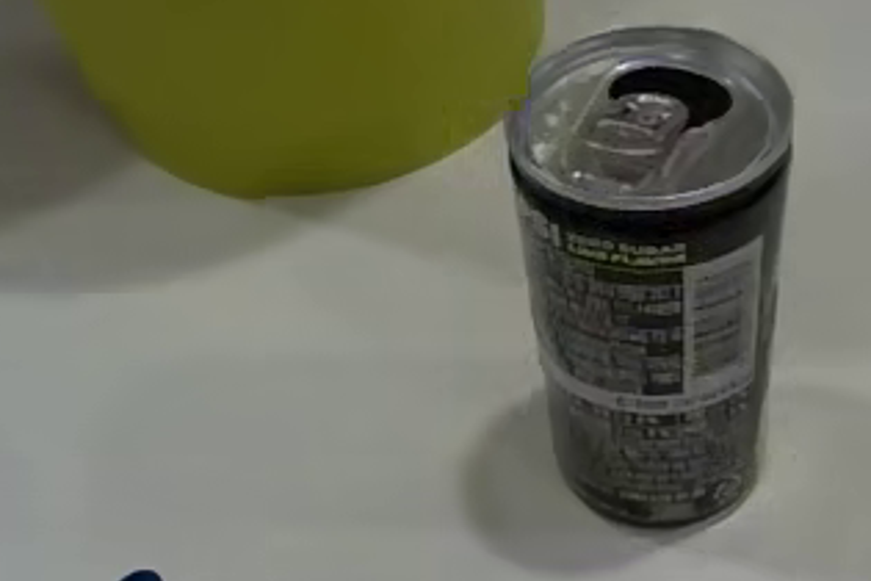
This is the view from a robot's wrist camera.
<question>The can less wide than 0.1 metres?</question>
<answer>Yes.</answer>
<question>How far does the camera sit from the can? (in metres)</question>
<answer>0.181 metres.</answer>
